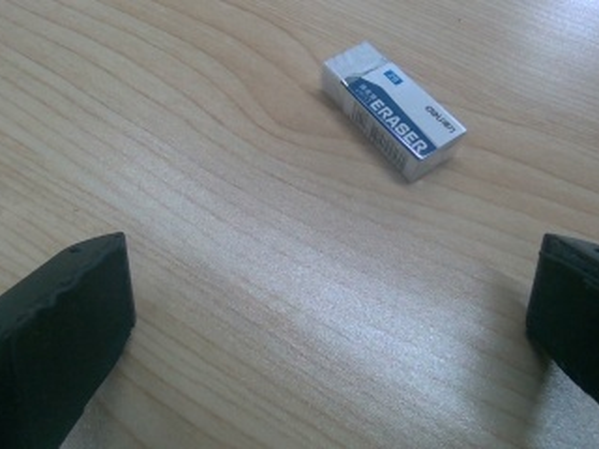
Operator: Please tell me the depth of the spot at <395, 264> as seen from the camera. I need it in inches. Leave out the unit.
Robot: 4.1
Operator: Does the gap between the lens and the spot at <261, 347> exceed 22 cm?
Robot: nope
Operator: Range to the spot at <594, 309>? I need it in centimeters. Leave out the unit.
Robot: 6.8
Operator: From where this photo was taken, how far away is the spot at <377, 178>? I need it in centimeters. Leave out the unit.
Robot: 11.5
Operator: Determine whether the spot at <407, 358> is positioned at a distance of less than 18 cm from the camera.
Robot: yep
